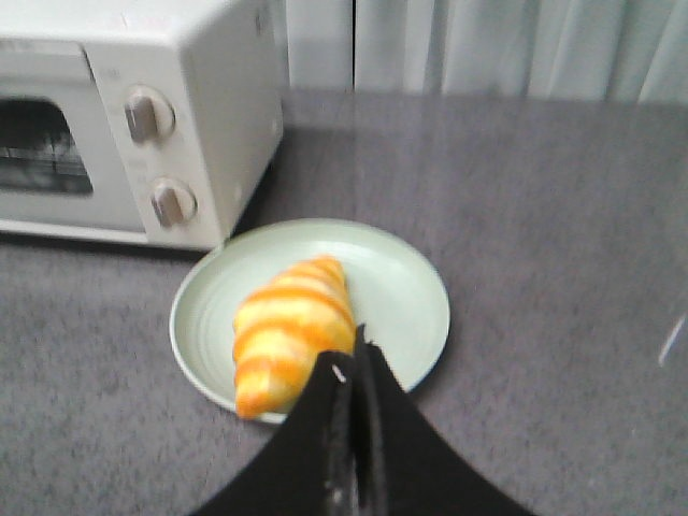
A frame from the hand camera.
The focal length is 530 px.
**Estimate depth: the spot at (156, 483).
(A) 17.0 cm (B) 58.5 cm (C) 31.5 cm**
C

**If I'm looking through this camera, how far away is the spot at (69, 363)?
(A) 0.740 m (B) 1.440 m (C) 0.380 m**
C

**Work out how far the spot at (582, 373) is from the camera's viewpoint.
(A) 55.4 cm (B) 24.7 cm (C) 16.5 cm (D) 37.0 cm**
D

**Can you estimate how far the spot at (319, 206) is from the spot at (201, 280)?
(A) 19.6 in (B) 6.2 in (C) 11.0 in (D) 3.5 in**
B

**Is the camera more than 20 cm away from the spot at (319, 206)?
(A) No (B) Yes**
B

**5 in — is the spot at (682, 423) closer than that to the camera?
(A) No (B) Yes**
A

